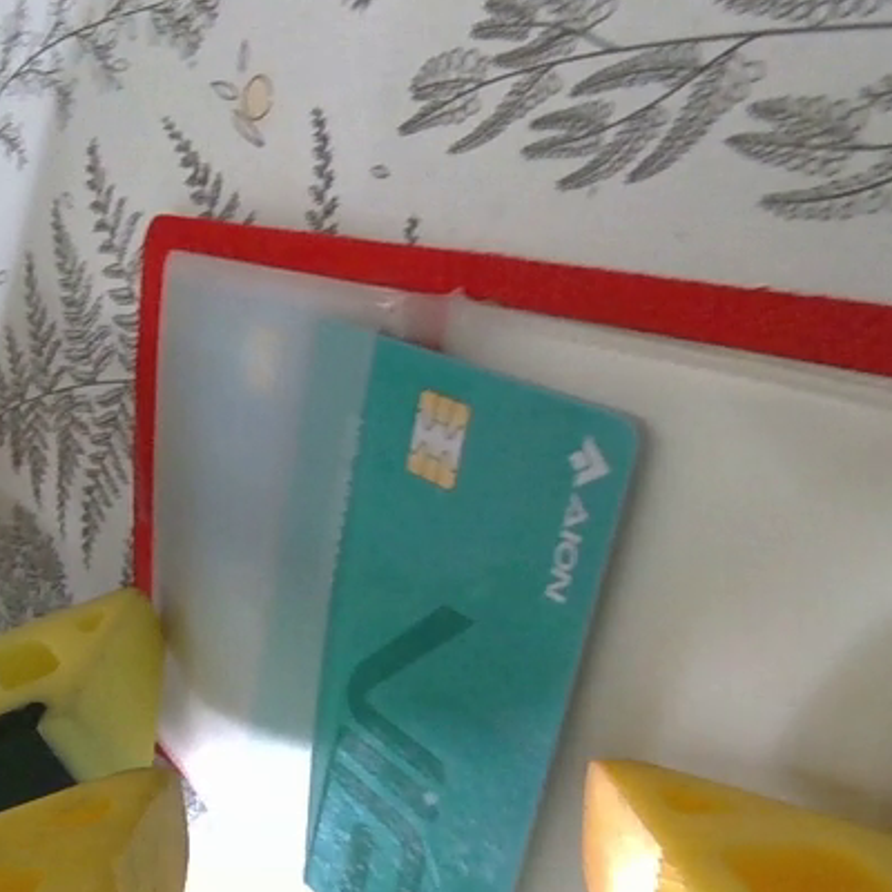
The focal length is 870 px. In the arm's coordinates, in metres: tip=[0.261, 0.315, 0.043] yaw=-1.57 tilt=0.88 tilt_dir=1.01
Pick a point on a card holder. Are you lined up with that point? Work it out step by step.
Card holder: at (658, 308)
Where the gripper would land if lowered vertically: (511, 754)
Gap right in the image ≈ 0.018 m
Gap up in the image ≈ 0.054 m
Image right, in the arm's axes = (cos(yaw), sin(yaw)) = (cos(-1.57), sin(-1.57)) = (0.001, -1.000)
Image up, in the arm's axes = (-sin(yaw), cos(yaw)) = (1.000, 0.001)
Move = gap right × image right + gap up × image up = 0.018 × (0.001, -1.000) + 0.054 × (1.000, 0.001) = (0.054, -0.018) m
Target = tip + move = (0.261, 0.315) + (0.054, -0.018) = (0.315, 0.297) m
Length of the move = √(0.054² + (-0.018)²) = 0.057 m
Lined up (within 0.02 m)? 0.057 ≥ 0.02, so no
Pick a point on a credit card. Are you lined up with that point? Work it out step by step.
Credit card: at (469, 654)
Where the gripper would land if lowered vertically: (511, 754)
Gap right in the image ≈ -0.006 m
Gap up in the image ≈ 0.012 m
Image right, in the arm's axes = (cos(yaw), sin(yaw)) = (cos(-1.57), sin(-1.57)) = (0.001, -1.000)
Image up, in the arm's axes = (-sin(yaw), cos(yaw)) = (1.000, 0.001)
Move = gap right × image right + gap up × image up = -0.006 × (0.001, -1.000) + 0.012 × (1.000, 0.001) = (0.012, 0.006) m
Target = tip + move = (0.261, 0.315) + (0.012, 0.006) = (0.273, 0.321) m
Length of the move = √(0.012² + 0.006²) = 0.013 m
Lined up (within 0.02 m)? 0.013 < 0.02, so yes
